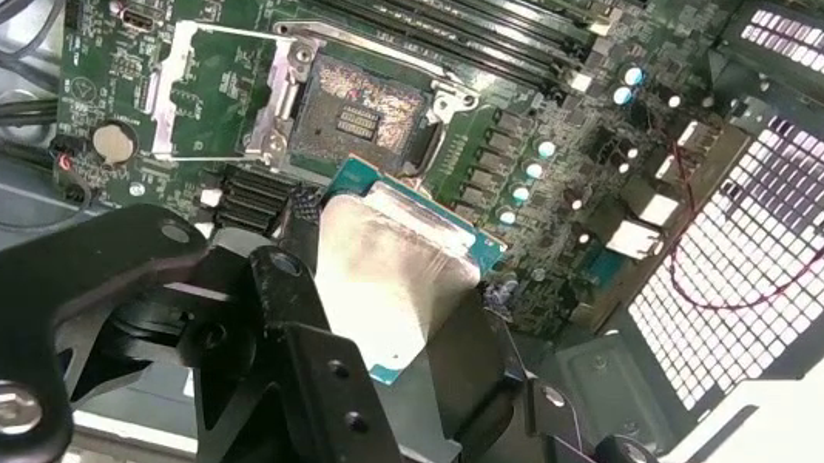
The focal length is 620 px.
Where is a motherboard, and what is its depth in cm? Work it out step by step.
Pixel: (525, 79)
Endpoints: (59, 137), (716, 137)
Size in pixels = 716 - 59 = 657 px
Physical size: about 32.1 cm
Depth = focal length * physical size / size in pixels = 620 * 32.1 / 657 = 30.3 cm
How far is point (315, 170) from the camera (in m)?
0.316
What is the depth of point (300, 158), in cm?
31.2
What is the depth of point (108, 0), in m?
0.273
